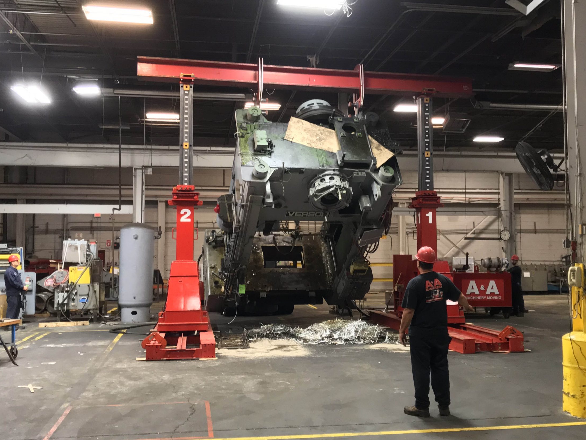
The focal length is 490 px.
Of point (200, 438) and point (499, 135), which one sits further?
point (499, 135)

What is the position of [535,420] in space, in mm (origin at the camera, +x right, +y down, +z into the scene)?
(2160, 1790, 4263)

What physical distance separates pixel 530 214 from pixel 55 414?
22097 millimetres

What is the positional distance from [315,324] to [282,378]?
3.62 m

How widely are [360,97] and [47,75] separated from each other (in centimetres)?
847

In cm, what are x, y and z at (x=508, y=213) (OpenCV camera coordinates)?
(950, -30, 2110)

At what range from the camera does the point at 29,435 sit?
4032mm

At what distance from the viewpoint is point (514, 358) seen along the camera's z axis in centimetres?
699

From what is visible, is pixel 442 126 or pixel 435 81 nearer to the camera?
pixel 435 81

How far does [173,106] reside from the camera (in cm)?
1487

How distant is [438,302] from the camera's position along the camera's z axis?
178 inches

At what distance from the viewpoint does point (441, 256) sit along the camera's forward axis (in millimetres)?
21393

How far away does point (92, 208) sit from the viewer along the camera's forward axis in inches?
568

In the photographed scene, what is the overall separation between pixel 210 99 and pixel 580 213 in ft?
32.0

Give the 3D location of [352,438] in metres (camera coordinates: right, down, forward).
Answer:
(0.48, 1.75, 3.89)

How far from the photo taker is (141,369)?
648cm

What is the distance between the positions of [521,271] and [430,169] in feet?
19.9

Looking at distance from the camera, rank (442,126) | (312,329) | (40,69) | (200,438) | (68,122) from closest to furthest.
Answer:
(200,438), (312,329), (40,69), (442,126), (68,122)

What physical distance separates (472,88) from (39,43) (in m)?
10.3

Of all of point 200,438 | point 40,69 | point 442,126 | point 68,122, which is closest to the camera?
point 200,438

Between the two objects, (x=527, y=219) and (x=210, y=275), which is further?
(x=527, y=219)

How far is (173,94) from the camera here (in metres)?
10.8

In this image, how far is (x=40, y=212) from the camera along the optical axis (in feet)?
47.8
